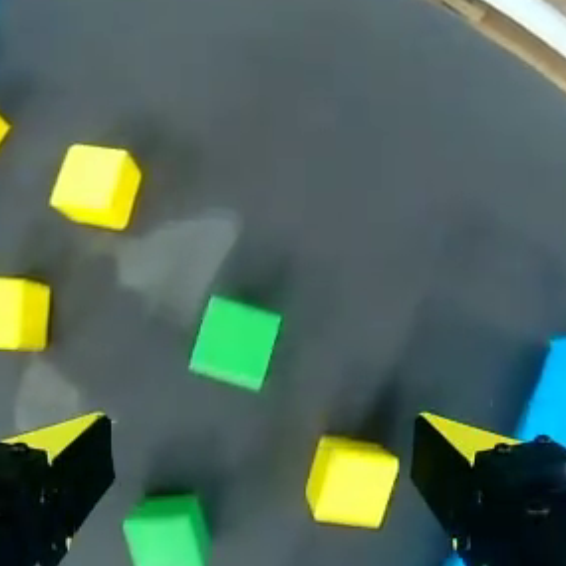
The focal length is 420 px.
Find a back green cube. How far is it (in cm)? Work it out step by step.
Pixel: (237, 342)
Endpoints: (222, 382), (248, 305)
Size in pixels = √((248 - 222)² + (382 - 305)²) = 81 px
Real size ≈ 3.2 cm
Distance from the camera = focal length × real size / size in pixels = 420 × 3.2 / 81 = 16.6 cm
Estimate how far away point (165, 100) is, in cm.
21.3
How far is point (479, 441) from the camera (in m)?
0.085
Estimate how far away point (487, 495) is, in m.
0.067
